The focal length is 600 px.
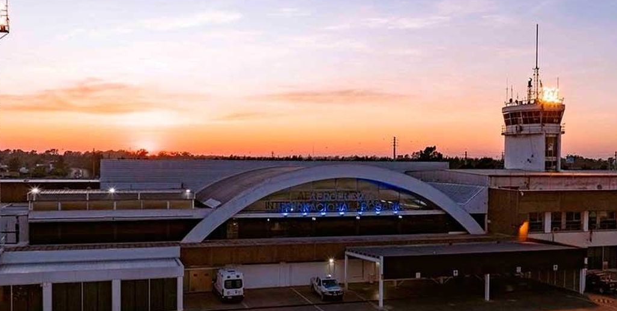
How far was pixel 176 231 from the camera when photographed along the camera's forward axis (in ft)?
161

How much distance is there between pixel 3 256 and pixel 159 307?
11087 mm

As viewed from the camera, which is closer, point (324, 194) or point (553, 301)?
point (553, 301)

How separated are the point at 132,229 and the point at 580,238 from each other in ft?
133

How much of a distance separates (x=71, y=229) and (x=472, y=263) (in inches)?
1202

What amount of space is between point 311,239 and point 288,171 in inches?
363

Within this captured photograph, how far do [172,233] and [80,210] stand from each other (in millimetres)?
7346

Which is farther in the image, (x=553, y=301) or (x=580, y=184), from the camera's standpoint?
(x=580, y=184)

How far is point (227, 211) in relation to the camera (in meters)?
48.5

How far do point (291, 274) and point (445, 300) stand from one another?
12248 millimetres

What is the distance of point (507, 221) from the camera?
53776 millimetres

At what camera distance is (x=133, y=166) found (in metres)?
68.3

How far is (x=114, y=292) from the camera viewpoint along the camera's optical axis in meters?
38.1

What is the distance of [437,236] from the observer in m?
51.8

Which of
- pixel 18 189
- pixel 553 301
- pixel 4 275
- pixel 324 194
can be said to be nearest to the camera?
pixel 4 275

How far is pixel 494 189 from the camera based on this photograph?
55.4 metres

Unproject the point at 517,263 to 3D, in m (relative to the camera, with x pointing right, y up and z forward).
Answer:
(15.17, -7.90, 43.39)

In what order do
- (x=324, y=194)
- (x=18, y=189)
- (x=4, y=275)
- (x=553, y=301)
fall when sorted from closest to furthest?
(x=4, y=275), (x=553, y=301), (x=324, y=194), (x=18, y=189)

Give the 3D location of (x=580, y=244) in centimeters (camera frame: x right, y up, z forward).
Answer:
(2558, -836, 5626)

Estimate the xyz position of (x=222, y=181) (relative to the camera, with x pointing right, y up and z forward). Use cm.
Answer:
(-944, -290, 6598)

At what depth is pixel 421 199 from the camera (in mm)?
54155

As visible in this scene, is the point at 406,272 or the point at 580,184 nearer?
the point at 406,272

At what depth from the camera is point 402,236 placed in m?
52.2
